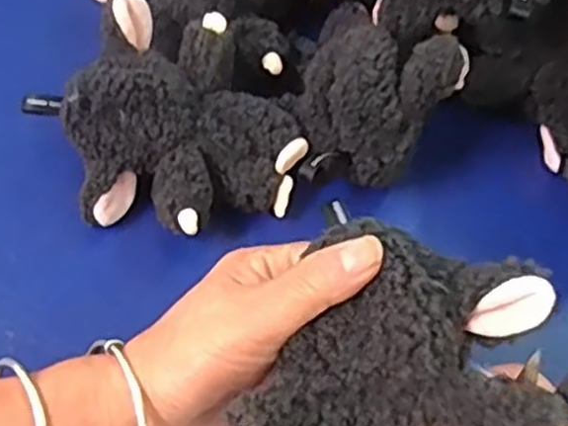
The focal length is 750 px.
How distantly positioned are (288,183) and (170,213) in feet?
0.24

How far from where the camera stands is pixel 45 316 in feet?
1.26

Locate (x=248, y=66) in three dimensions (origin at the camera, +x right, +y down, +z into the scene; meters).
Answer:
(-0.023, -0.087, 0.451)

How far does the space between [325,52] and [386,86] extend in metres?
0.05

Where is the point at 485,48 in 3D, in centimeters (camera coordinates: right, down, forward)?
(11.7, -9.7, 46.5)

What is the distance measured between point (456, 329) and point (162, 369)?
11.9 centimetres

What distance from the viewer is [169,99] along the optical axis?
39.8 centimetres

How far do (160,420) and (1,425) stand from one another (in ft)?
0.21

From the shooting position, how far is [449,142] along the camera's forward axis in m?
0.47

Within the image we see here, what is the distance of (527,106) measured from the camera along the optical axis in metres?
0.47

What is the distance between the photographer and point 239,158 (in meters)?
0.41

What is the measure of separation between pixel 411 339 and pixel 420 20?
0.21 meters

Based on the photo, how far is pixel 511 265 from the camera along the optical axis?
0.988ft

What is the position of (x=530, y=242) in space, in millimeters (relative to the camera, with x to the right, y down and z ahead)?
(139, 17, 448)

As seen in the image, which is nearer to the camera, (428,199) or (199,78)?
(199,78)

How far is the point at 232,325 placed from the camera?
30.4 cm

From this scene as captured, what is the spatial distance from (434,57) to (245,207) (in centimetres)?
12.5

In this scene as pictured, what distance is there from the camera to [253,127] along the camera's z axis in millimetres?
415

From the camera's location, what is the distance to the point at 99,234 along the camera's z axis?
41.3 cm
